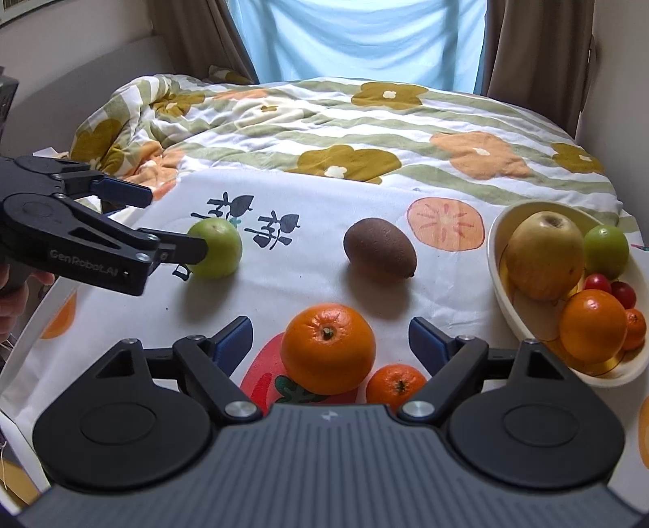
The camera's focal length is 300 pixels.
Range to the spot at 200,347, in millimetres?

93 mm

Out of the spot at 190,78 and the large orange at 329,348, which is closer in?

the large orange at 329,348

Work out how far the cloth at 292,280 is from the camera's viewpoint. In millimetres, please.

248 mm

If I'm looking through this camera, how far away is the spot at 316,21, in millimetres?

1195 mm

